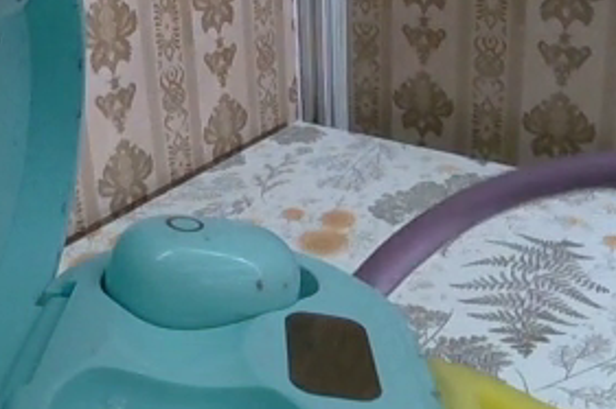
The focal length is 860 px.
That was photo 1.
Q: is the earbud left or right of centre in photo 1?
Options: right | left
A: left
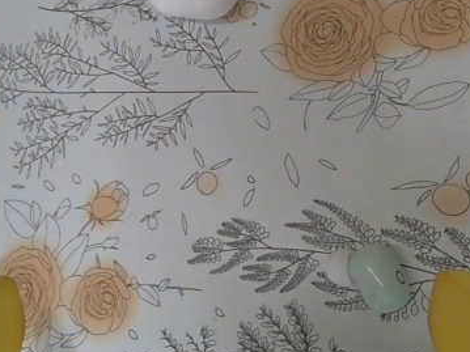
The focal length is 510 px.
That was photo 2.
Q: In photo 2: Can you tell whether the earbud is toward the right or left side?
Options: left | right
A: right
